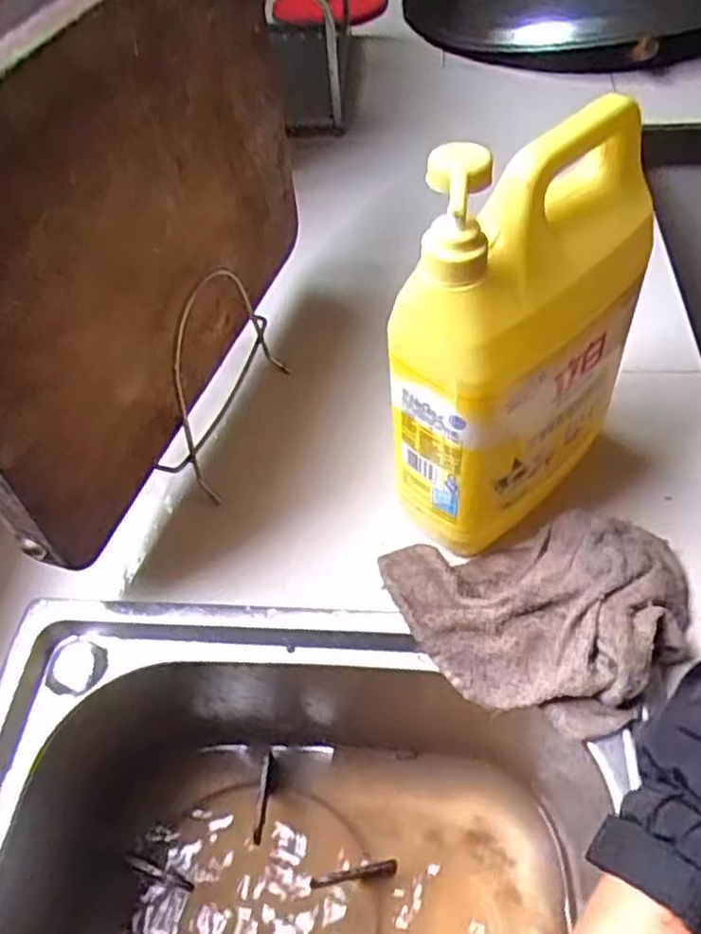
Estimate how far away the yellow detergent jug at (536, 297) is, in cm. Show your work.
Endpoints: (589, 103), (477, 553)
Physical span: about 28.5 cm
Span in the image = sqrt((589 - 477)^2 + (553 - 103)^2) = 464 px
Focal length: about 750 px
Depth = focal length * physical span / span in the image = 750 * 28.5 / 464 = 46.1 cm
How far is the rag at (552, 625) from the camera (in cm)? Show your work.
Endpoints: (387, 592), (690, 592)
Physical span: about 19.9 cm
Span in the image = 690 - 387 = 303 px
Depth = focal length * physical span / span in the image = 750 * 19.9 / 303 = 49.3 cm
